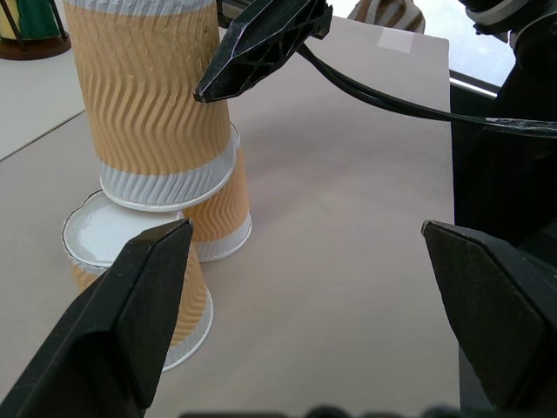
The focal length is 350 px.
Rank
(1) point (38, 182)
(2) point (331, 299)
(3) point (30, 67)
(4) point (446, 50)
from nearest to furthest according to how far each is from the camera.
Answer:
(2) point (331, 299), (1) point (38, 182), (3) point (30, 67), (4) point (446, 50)

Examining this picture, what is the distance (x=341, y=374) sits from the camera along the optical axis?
7.59 inches

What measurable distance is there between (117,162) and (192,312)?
0.086 m

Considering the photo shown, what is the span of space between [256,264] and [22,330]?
5.61 inches

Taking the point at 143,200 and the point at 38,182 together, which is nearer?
the point at 143,200

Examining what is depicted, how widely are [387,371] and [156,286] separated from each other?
16.9 centimetres

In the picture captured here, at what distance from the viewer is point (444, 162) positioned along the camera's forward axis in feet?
1.197

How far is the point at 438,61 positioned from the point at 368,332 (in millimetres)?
525

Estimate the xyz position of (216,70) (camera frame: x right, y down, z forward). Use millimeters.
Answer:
(-25, -55, 136)

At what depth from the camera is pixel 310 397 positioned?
0.182 m

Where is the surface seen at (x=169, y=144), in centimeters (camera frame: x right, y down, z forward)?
(-4.8, -2.8, 14.8)

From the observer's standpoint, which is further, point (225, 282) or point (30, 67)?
point (30, 67)

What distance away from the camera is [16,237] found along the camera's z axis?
0.241 meters

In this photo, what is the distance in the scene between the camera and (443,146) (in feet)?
1.273

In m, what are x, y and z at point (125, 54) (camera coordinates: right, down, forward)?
(-0.056, -0.056, 0.124)

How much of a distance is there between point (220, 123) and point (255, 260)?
0.377ft

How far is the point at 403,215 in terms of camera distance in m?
0.297

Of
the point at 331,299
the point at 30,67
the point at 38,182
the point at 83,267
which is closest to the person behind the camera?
the point at 83,267

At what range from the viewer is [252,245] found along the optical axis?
257 mm

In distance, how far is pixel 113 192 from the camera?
6.27 inches

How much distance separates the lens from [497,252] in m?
0.073

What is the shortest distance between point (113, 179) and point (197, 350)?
4.14 inches

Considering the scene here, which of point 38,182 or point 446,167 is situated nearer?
point 38,182
